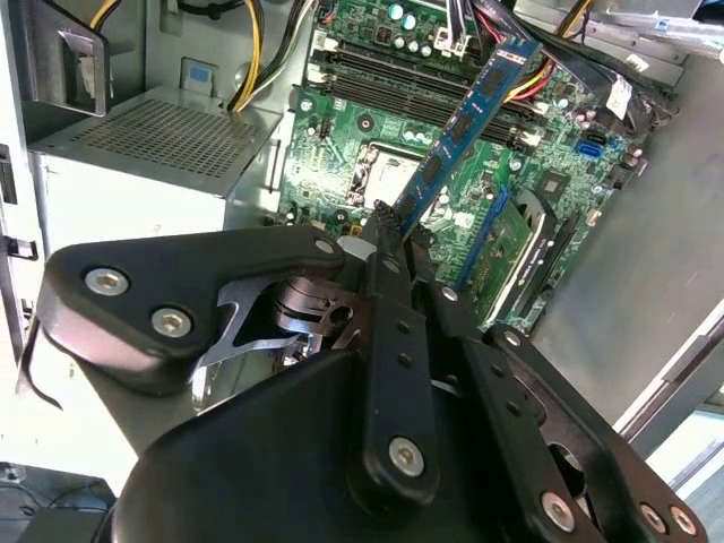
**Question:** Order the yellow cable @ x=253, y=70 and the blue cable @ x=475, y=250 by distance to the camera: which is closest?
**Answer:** the yellow cable

